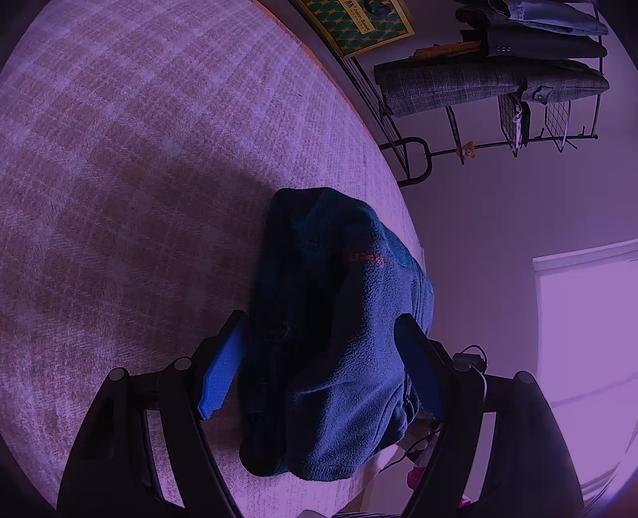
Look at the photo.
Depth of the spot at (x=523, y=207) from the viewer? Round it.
1.06 metres
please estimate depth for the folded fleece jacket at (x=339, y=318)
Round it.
0.12 metres
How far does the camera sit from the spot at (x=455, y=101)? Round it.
0.67 metres
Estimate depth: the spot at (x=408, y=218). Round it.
0.65 metres
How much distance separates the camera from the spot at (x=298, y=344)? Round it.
0.14 metres
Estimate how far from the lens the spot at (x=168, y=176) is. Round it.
0.12 metres
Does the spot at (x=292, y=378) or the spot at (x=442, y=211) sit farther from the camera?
the spot at (x=442, y=211)
